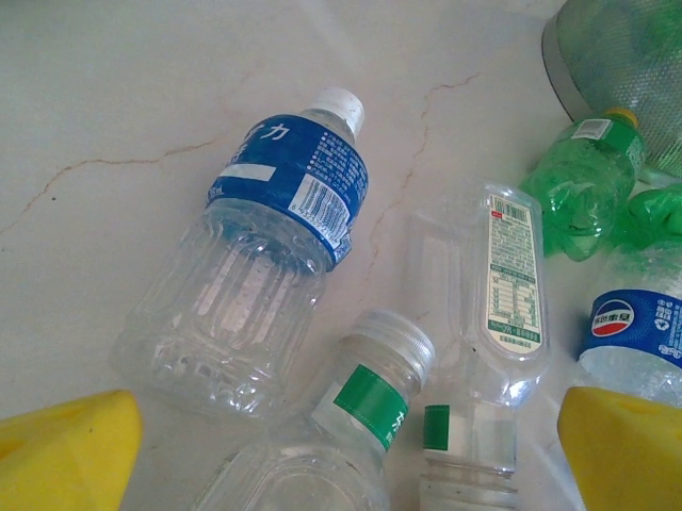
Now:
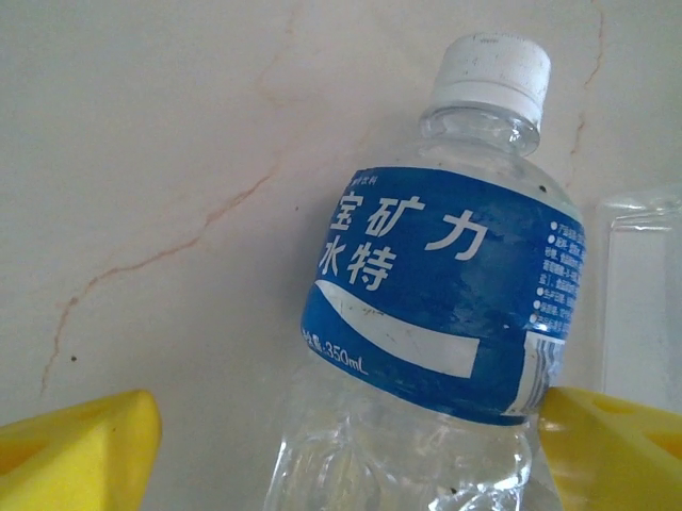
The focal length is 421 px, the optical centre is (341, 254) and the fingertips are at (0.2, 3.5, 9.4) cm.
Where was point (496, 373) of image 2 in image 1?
[282, 182]
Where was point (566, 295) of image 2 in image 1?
[334, 167]
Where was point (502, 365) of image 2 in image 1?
[287, 181]
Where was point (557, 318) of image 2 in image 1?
[328, 175]
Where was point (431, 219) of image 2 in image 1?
[265, 128]
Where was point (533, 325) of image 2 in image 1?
[309, 170]
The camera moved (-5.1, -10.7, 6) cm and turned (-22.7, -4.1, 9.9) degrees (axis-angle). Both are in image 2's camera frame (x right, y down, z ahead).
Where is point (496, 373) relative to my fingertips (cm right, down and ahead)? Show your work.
Same point in image 1: (282, 182)
Lens distortion: small
With the camera's turn undone = (282, 182) rotated by (22.7, 4.1, -9.9) degrees = (277, 1)
Parallax in y = 1 - 373 = -372 px
Pixels from centre = 1 - 254 = -253 px
Depth = (focal length * move down - pixels from centre * move ahead) / parallax = (421 * (-10.7) - (-253) * 6) / (-372) = (-4504.7 - (-1518)) / (-372) = -2986.7 / (-372) = 8.0 cm
Right of the camera = (x - centre x) * depth / focal length = (496 - 341) * 8.0 / 421 = 2.9 cm
Down from the camera = (y - centre y) * depth / focal length = (373 - 254) * 8.0 / 421 = 2.3 cm
Offset = (right, down, depth) - fingertips = (2.9, 2.3, 8.0) - (0.2, 3.5, 9.4) = (2.7, -1.2, -1.4) cm
Would the fingertips close on that exact spot? maybe
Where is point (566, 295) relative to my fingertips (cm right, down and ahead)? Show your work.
Same point in image 1: (334, 167)
Lens distortion: small
With the camera's turn undone = (334, 167) rotated by (22.7, 4.1, -9.9) degrees = (332, -33)
Parallax in y = -33 - 295 = -328 px
Pixels from centre = -33 - 254 = -287 px
Depth = (focal length * move down - pixels from centre * move ahead) / parallax = (421 * (-10.7) - (-287) * 6) / (-328) = (-4504.7 - (-1722)) / (-328) = -2782.7 / (-328) = 8.5 cm
Right of the camera = (x - centre x) * depth / focal length = (566 - 341) * 8.5 / 421 = 4.5 cm
Down from the camera = (y - centre y) * depth / focal length = (295 - 254) * 8.5 / 421 = 0.8 cm
Offset = (right, down, depth) - fingertips = (4.5, 0.8, 8.5) - (0.2, 3.5, 9.4) = (4.3, -2.7, -0.9) cm
Would the fingertips close on that exact spot? no
